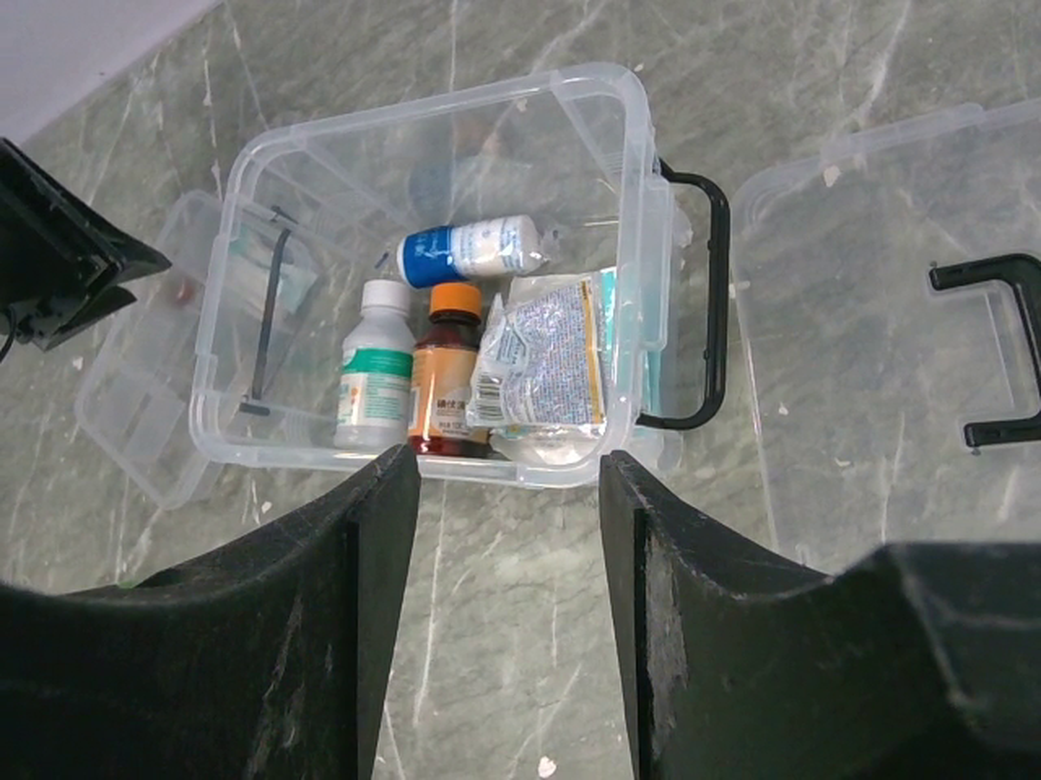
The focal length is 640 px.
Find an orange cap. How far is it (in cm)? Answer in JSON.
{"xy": [452, 296], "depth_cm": 35.8}
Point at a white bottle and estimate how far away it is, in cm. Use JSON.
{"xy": [378, 348], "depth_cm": 36.3}
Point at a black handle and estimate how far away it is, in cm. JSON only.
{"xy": [721, 210], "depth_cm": 27.0}
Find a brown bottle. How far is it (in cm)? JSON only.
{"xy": [446, 353], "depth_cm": 34.3}
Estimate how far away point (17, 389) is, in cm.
57.4
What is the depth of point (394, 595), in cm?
12.5
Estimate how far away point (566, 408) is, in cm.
31.3
